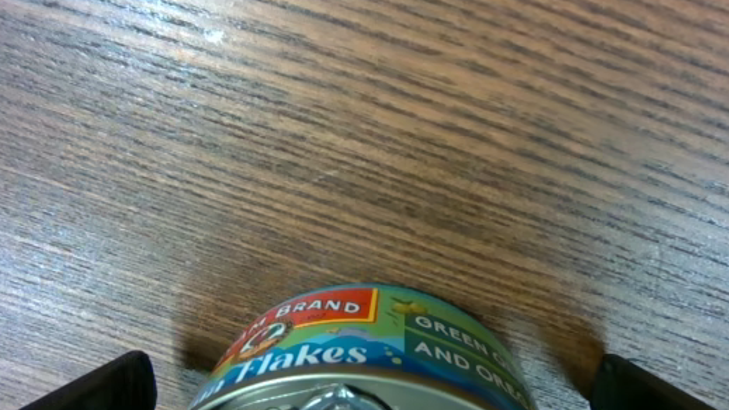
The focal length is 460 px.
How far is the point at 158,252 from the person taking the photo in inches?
3.88

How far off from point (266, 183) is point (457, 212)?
0.127 feet

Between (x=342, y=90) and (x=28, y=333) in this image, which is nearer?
(x=342, y=90)

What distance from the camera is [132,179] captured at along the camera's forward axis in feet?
0.311

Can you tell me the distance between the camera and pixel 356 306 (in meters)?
0.085

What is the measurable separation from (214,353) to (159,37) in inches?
2.66

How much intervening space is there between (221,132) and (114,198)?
0.092 ft

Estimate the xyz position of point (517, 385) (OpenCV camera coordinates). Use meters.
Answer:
(0.028, 0.033, 0.082)

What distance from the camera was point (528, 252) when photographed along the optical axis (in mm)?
91

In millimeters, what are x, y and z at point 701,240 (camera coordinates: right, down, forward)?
(66, 7, 87)

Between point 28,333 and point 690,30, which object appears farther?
point 28,333

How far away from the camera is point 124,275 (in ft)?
0.330

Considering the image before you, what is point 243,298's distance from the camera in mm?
99

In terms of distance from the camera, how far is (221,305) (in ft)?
0.329

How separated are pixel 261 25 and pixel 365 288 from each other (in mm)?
54

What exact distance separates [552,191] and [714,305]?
4.1cm

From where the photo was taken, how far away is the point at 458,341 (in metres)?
0.081

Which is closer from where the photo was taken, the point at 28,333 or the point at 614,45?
the point at 614,45

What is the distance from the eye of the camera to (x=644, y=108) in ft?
0.269

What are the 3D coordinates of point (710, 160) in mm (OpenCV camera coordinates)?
(65, -8, 83)
